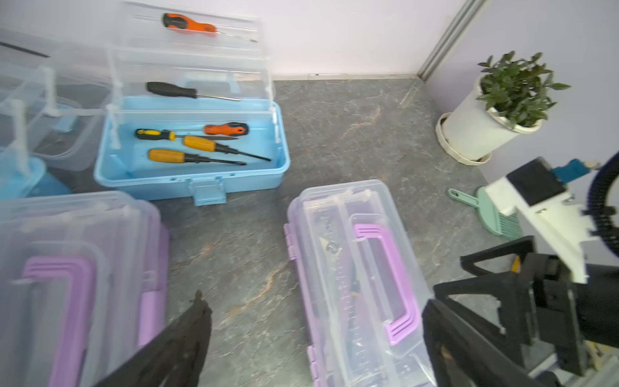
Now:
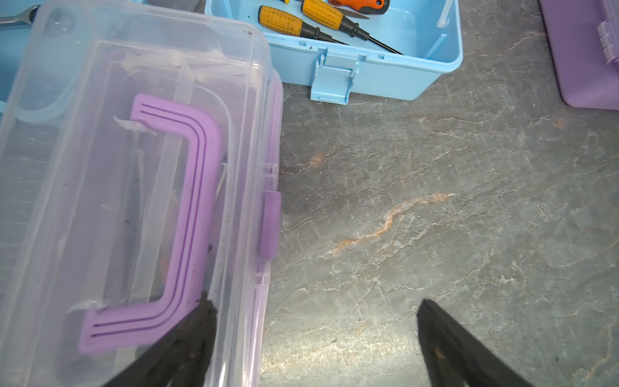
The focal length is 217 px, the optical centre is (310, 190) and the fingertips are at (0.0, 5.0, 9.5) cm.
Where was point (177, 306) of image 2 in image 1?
out of view
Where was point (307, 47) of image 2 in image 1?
[177, 180]
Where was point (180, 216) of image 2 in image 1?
[59, 336]
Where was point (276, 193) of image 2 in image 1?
[151, 293]
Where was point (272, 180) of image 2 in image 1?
[150, 283]
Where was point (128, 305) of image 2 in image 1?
out of view
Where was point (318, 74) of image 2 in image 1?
[194, 191]
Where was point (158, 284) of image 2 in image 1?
out of view
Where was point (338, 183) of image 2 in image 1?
[226, 263]
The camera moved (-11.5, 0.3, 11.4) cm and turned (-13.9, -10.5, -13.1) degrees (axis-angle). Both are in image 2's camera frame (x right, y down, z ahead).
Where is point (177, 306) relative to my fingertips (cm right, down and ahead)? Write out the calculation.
Same point in image 1: out of view, so can't triangulate
Depth ≈ 11.3 cm
Right of the camera ≈ -7.0 cm
Down from the camera ≈ 5.7 cm
Offset = (right, down, depth) − fingertips = (-7.0, 5.7, 11.3) − (0.0, 5.0, 9.5) = (-7.0, 0.7, 1.8) cm
Between the fingers? no
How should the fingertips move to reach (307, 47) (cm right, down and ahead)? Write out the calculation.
Same point in image 1: (177, 180)
Lens distortion: small
Corrected for the turn = (177, 180) rotated by (13.9, 10.5, 13.1) degrees = (232, 104)
Shift in x = 232 − 307 = -75 px
Pixels from centre = 232 − 310 = -78 px
Depth = (focal length × move right − pixels from centre × move ahead) / shift = (217 × (-11.5) − (-78) × 11.4) / (-75) = (-2495.5 − (-889.2)) / (-75) = -1606.3 / (-75) = 21.4 cm
Right of the camera ≈ -0.3 cm
Down from the camera ≈ -13.2 cm
Offset = (right, down, depth) − fingertips = (-0.3, -13.2, 21.4) − (0.0, 5.0, 9.5) = (-0.3, -18.2, 11.9) cm
Between the fingers? no
